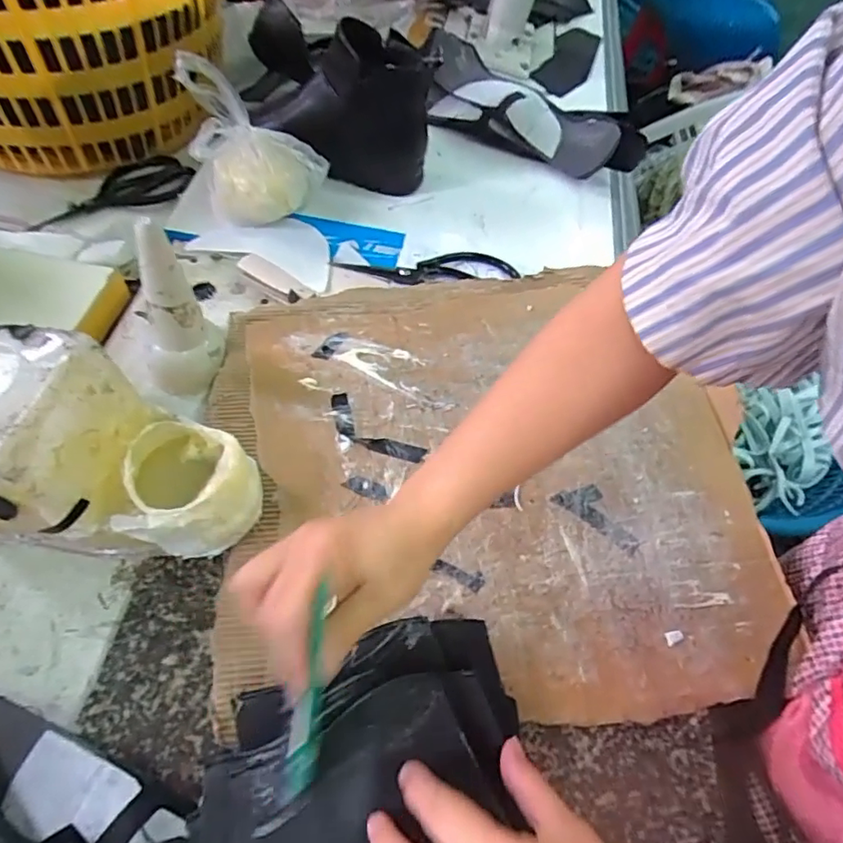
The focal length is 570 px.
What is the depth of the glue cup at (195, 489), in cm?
38.7
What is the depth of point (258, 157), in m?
0.530
